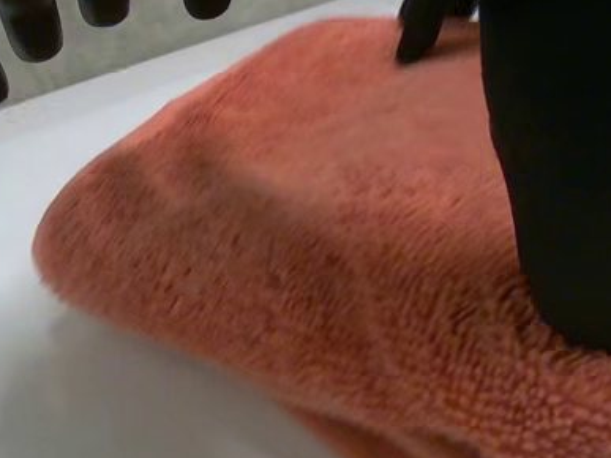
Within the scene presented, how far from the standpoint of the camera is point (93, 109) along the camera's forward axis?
55.0cm

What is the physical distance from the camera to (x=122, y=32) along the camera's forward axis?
66.3cm

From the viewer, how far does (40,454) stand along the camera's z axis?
0.245m

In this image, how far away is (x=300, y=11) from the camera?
2.558 ft

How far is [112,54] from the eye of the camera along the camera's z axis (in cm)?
66.3

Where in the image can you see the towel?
(322,234)

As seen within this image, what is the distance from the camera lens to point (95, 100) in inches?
22.62

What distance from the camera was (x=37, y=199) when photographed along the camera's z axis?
0.419m
